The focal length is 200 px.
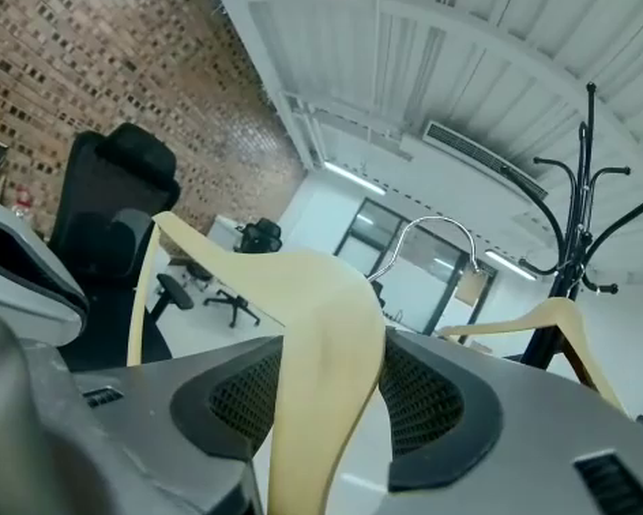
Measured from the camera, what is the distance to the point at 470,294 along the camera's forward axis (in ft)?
18.270

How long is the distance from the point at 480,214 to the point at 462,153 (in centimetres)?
265.7

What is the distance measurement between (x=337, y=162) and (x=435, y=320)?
18.499 feet

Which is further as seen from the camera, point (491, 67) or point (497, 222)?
point (497, 222)

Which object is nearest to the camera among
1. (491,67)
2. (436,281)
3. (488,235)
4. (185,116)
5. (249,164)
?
(491,67)

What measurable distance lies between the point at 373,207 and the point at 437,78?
4.545 metres

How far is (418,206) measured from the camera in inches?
218.38

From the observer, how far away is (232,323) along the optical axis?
273.7 cm

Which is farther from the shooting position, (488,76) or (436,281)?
(436,281)

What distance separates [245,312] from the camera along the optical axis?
3387 mm

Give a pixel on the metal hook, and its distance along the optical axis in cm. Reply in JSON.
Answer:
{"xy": [432, 237], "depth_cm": 588.3}

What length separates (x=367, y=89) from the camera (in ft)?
7.890

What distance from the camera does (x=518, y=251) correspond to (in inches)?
165.77

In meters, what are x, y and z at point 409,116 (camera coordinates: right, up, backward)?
(1.320, 2.089, -2.507)

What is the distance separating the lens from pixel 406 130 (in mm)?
2703

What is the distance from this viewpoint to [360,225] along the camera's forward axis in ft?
20.308

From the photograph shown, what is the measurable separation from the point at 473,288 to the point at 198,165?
7.499m

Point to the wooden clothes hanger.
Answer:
[322, 342]

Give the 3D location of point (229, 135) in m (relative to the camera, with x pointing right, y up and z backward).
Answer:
(-1.454, 1.839, -2.725)
